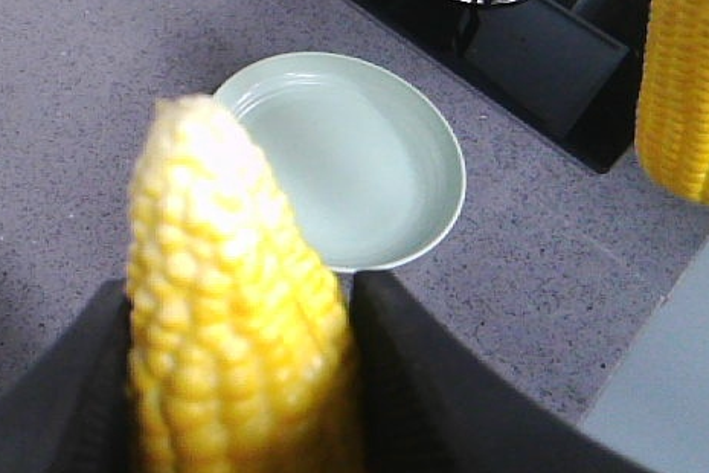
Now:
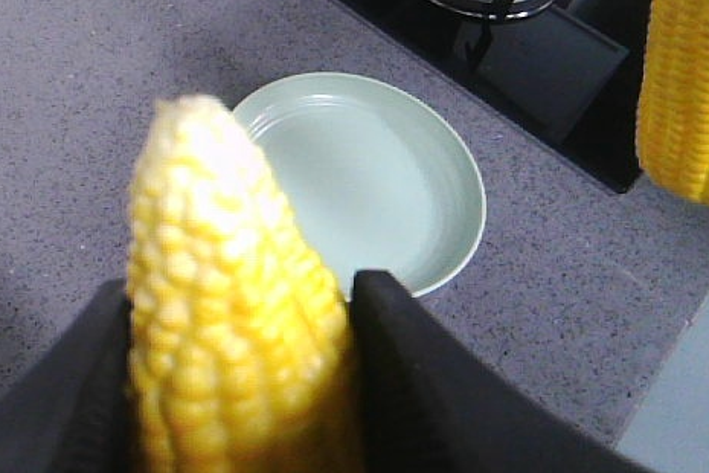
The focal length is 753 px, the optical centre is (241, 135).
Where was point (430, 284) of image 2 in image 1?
[407, 255]
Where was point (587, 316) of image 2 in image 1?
[564, 290]
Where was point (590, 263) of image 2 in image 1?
[569, 239]
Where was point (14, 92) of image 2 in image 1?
[8, 68]
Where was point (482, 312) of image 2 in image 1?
[460, 284]
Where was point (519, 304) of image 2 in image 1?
[496, 277]
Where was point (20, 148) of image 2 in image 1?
[12, 121]
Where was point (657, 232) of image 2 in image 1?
[636, 211]
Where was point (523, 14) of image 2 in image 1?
[510, 0]
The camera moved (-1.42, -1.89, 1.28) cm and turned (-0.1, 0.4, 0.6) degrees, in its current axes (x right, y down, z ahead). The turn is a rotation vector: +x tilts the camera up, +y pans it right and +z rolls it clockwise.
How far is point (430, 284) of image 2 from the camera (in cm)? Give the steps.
Match in image 1: (407, 255)
Lens distortion: small
Corrected for the turn = (407, 255) rotated by (0.1, -0.4, -0.6) degrees = (403, 252)
Parallax in y = 252 - 284 = -32 px
Pixels from centre = 252 - 135 = 117 px
Depth = (focal length × move down - pixels from centre × move ahead) / parallax = (753 × (-1.89) - 117 × 1.28) / (-32) = (-1423.17 - 149.76) / (-32) = -1572.93 / (-32) = 49.2 cm
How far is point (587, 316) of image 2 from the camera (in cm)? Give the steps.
Match in image 1: (564, 290)
Lens distortion: small
Corrected for the turn = (564, 290) rotated by (0.1, -0.4, -0.6) degrees = (559, 285)
Parallax in y = 285 - 316 = -31 px
Pixels from centre = 285 - 135 = 150 px
Depth = (focal length × move down - pixels from centre × move ahead) / parallax = (753 × (-1.89) - 150 × 1.28) / (-31) = (-1423.17 - 192) / (-31) = -1615.17 / (-31) = 52.1 cm
